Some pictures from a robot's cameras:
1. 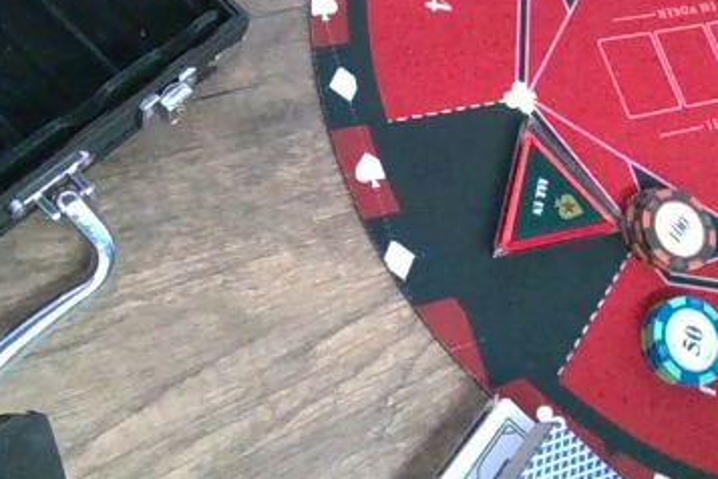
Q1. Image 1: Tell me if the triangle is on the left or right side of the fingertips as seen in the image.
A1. right

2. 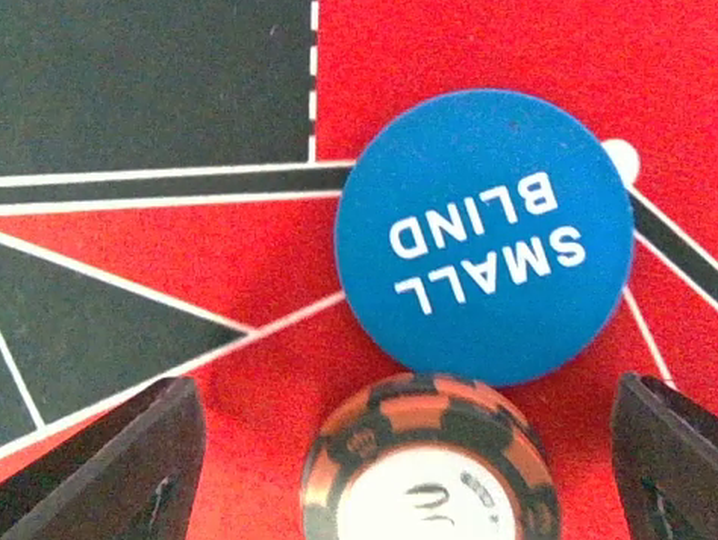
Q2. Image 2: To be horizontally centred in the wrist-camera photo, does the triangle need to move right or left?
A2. right

